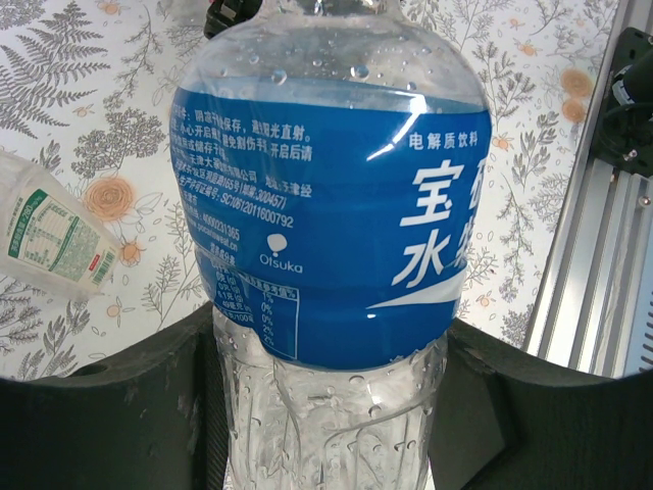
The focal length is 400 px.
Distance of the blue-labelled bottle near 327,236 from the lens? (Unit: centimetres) 6.4 centimetres, roughly.
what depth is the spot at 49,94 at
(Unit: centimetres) 36.5 centimetres or so.
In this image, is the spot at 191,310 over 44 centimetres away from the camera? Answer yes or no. no
